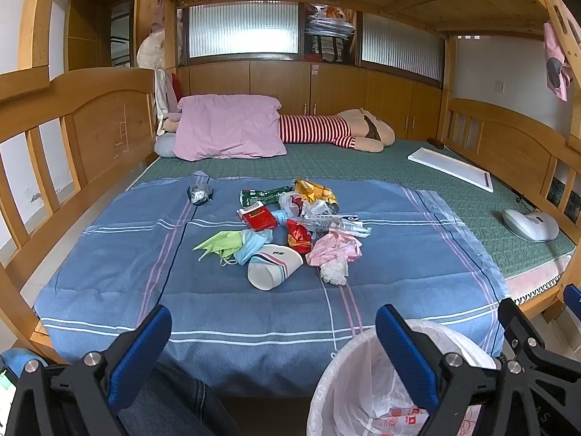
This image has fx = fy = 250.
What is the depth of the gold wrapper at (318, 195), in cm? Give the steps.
Actual size ~ 11.2 cm
Endpoints: (294, 187), (337, 202)
Size in pixels = sqrt((337 - 294)**2 + (202 - 187)**2) = 46 px
Depth = focal length * actual size / size in pixels = 250 * 11.2 / 46 = 60.9 cm
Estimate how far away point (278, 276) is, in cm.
40.4
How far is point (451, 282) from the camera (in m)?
0.415
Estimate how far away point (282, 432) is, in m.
0.629
